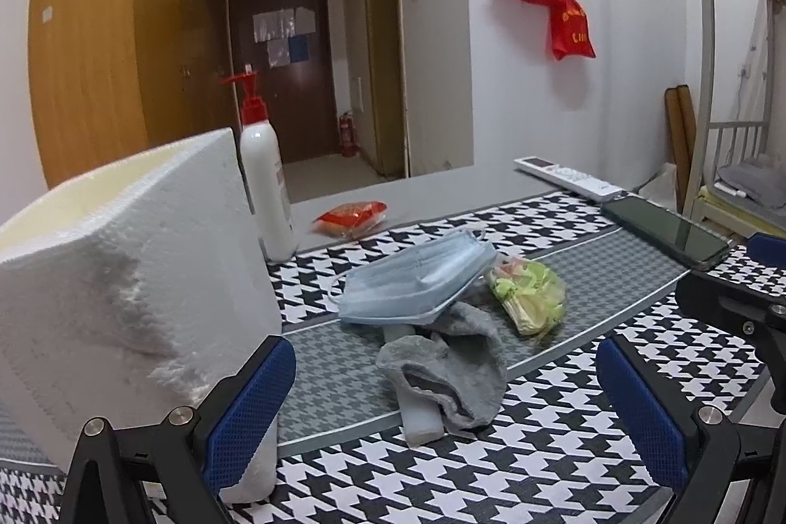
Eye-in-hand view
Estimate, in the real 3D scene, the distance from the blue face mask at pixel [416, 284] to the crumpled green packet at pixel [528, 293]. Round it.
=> Around 0.08 metres, point to point.
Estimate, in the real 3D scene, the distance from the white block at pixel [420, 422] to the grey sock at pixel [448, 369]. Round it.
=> Around 0.04 metres, point to point.
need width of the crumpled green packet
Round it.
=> Roughly 0.05 metres.
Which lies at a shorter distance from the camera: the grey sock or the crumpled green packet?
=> The grey sock is the nearer one.
